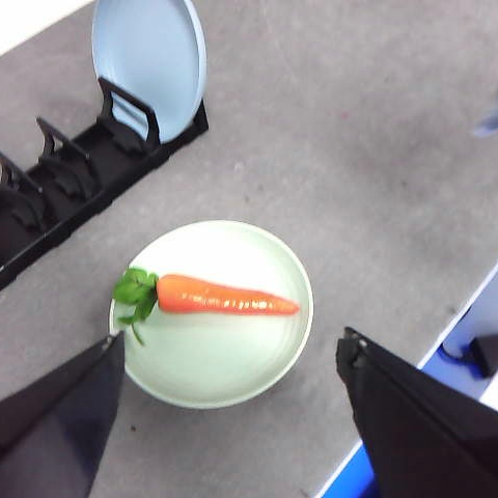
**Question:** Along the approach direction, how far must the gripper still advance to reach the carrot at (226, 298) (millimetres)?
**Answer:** The carrot at (226, 298): 311 millimetres.

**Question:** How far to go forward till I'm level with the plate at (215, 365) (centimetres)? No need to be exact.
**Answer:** About 27 centimetres, forward only.

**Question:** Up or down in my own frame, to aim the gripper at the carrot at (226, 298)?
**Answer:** The gripper should go down.

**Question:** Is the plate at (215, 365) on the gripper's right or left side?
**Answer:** From what I can see, left.

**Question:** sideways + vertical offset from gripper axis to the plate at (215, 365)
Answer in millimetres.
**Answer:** Move 17 millimetres to the left and 192 millimetres down.

